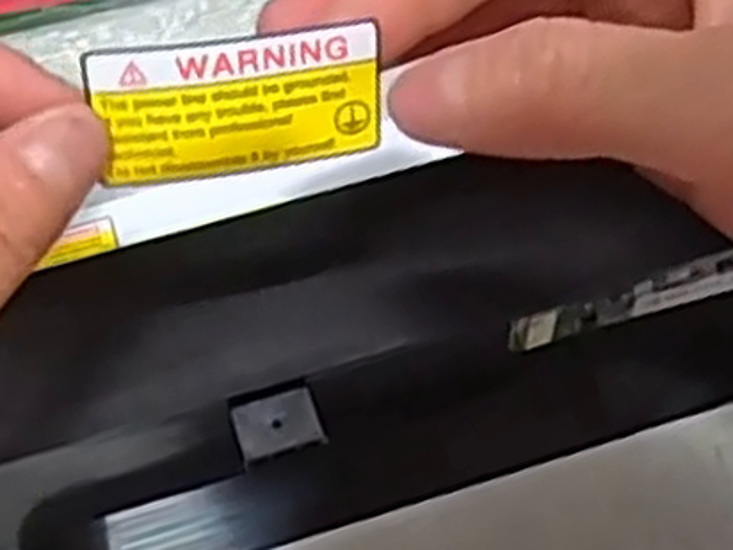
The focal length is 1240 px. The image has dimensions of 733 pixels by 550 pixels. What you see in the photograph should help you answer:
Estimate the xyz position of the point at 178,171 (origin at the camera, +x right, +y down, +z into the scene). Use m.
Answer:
(-0.032, -0.018, 0.210)

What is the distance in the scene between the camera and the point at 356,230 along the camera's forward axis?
0.819ft

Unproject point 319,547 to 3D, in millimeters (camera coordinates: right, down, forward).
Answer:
(-15, 88, 403)

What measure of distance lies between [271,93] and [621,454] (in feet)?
0.821

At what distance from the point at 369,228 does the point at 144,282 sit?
0.150 feet

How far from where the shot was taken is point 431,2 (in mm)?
211

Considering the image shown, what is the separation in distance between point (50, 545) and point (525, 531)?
0.484ft

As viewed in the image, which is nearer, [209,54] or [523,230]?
[209,54]

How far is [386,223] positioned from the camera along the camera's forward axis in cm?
25.0

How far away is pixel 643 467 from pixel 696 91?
261mm

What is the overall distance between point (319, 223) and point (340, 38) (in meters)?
0.053

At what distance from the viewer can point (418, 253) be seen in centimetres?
24.8

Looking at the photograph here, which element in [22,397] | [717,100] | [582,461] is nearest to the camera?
[717,100]

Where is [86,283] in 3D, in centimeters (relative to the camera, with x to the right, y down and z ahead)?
(-5.4, 0.2, 23.9)

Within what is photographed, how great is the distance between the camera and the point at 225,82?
20.3 centimetres

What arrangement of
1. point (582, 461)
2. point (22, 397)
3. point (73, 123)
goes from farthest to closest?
point (582, 461) → point (22, 397) → point (73, 123)

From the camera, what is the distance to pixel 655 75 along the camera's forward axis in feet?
0.568

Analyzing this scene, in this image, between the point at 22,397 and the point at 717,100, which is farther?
the point at 22,397

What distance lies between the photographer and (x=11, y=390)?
0.227 m

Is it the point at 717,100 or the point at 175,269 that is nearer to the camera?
the point at 717,100

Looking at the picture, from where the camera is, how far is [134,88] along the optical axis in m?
0.200

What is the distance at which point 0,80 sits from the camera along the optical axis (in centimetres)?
19.8

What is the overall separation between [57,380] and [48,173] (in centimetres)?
5.3
